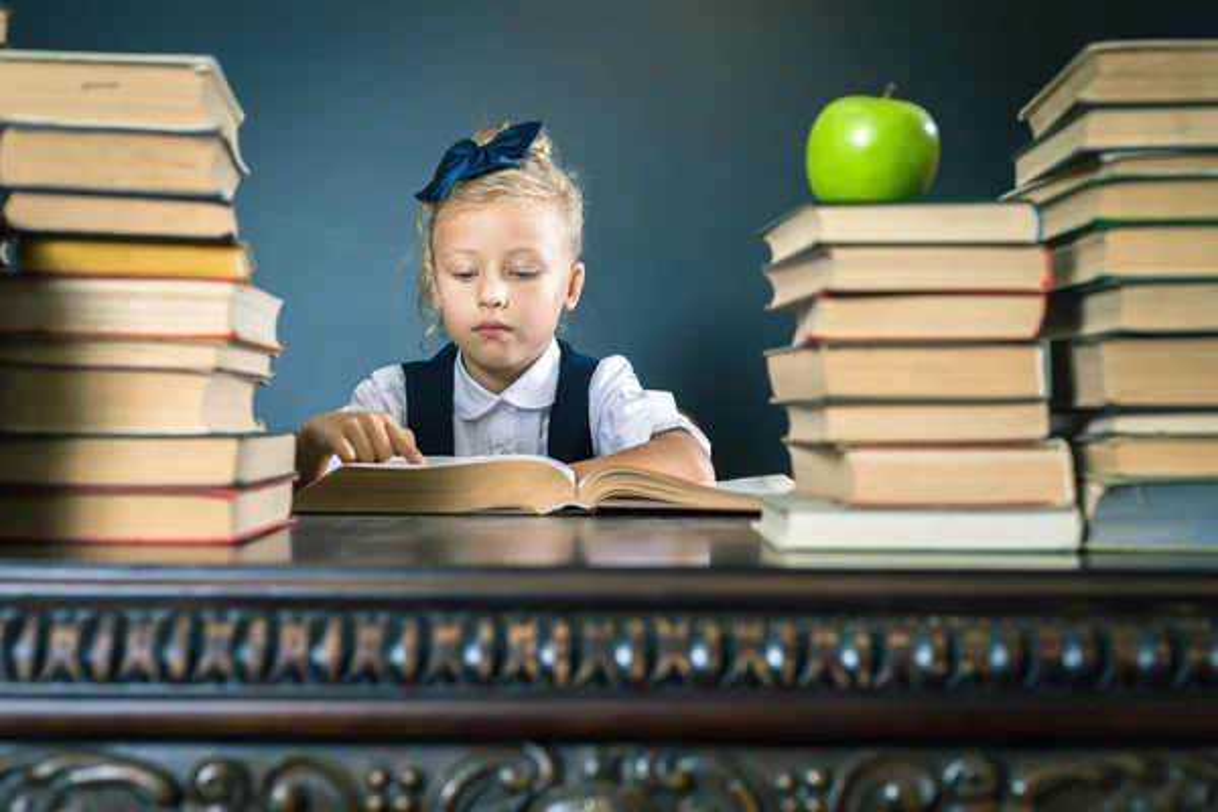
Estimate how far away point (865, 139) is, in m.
0.698
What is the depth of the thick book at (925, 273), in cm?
63.5
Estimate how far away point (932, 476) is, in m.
0.628
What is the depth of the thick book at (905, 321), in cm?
63.5
